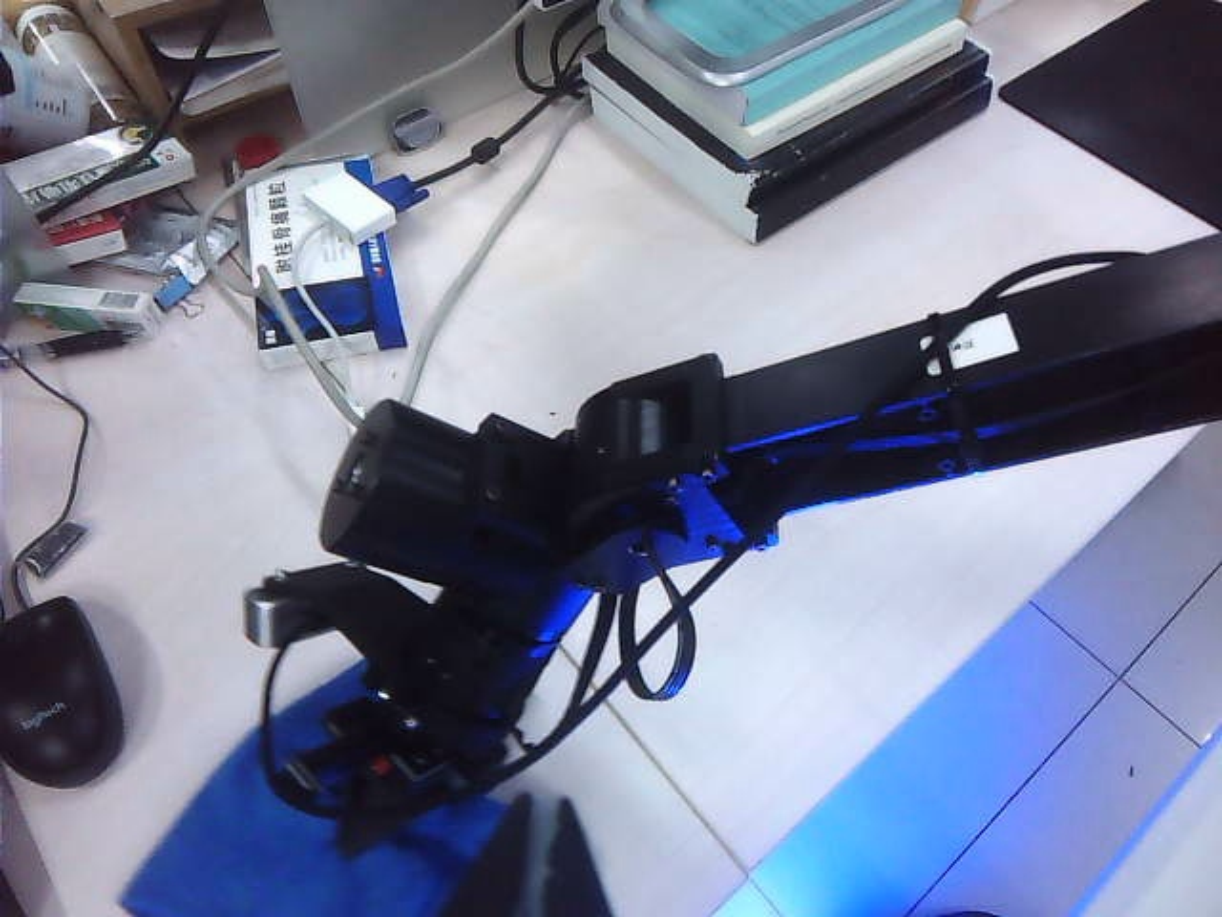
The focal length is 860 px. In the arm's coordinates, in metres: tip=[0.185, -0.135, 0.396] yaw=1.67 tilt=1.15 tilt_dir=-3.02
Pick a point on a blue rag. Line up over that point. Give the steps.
Blue rag: pixel (243, 854)
Spot straight below the gripper: below the picture
Gap right in the picture ~ -0.195 m
Gap up in the picture ~ 0.075 m
Picture right, in the arm's axes = (cos(yaw), sin(yaw)) = (cos(1.67), sin(1.67)) = (-0.099, 0.995)
Picture up, in the arm's axes = (-sin(yaw), cos(yaw)) = (-0.995, -0.099)
Move = gap right * picture right + gap up * picture up = -0.195 * (-0.099, 0.995) + 0.075 * (-0.995, -0.099) = (-0.055, -0.201) m
Target = tip + move = (0.185, -0.135) + (-0.055, -0.201) = (0.130, -0.336) m
Length of the move = sqrt((-0.055)**2 + (-0.201)**2) = 0.208 m
Already lined up (within 0.02 m)? 0.208 >= 0.02, so no
